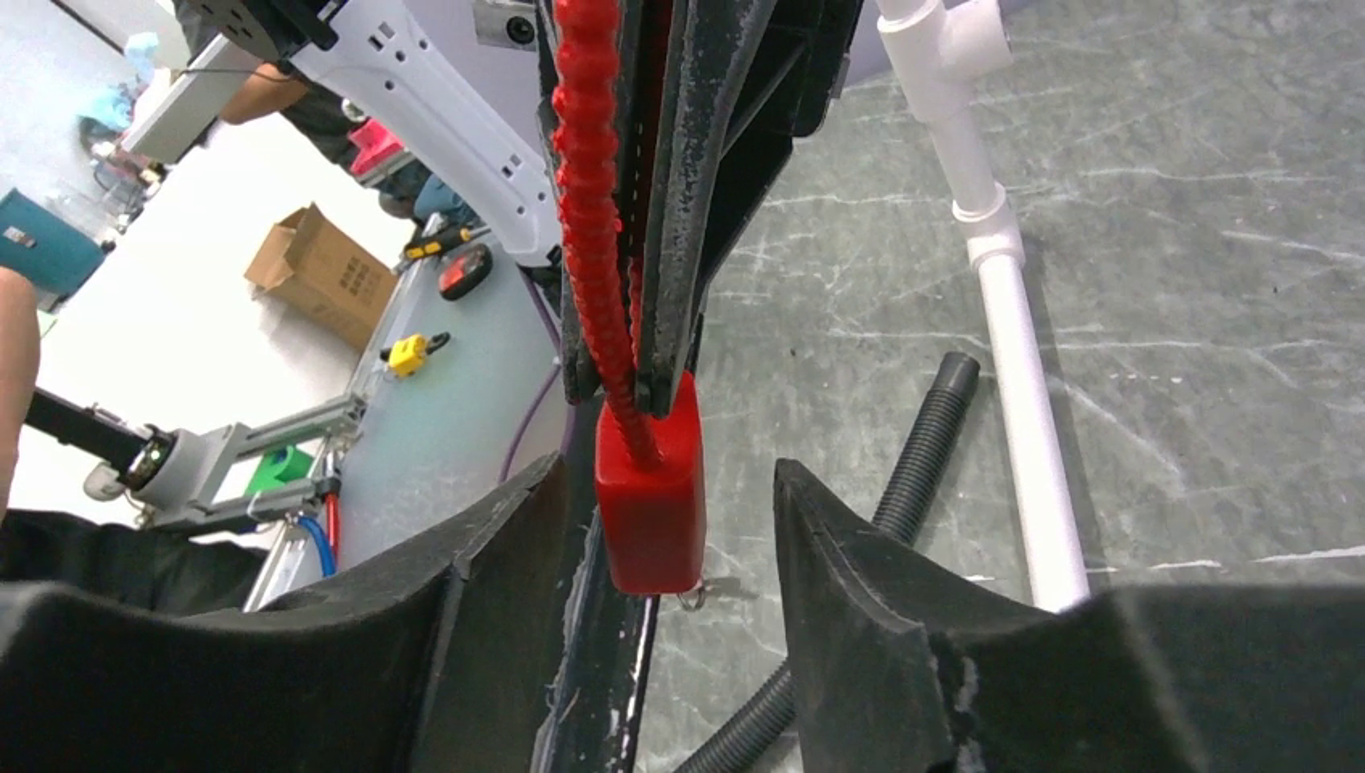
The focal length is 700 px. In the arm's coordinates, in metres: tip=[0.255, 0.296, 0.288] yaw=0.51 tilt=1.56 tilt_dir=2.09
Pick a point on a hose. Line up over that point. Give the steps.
Hose: pixel (960, 369)
Spot straight below the gripper: (985, 738)
Offset right in the image ≈ 0.040 m (as if seen from straight overhead; perspective puts the point's pixel left of the landing spot)
Offset up in the image ≈ 0.198 m
Image right, in the arm's axes = (cos(yaw), sin(yaw)) = (cos(0.51), sin(0.51)) = (0.873, 0.488)
Image up, in the arm's axes = (-sin(yaw), cos(yaw)) = (-0.488, 0.873)
Move = offset right * image right + offset up * image up = 0.040 * (0.873, 0.488) + 0.198 * (-0.488, 0.873) = (-0.062, 0.192) m
Target = tip + move = (0.255, 0.296) + (-0.062, 0.192) = (0.193, 0.488) m
Distance to move = sqrt((-0.062)^2 + 0.192^2) = 0.202 m
Already lined up (within 0.02 m)? 0.202 >= 0.02, so no
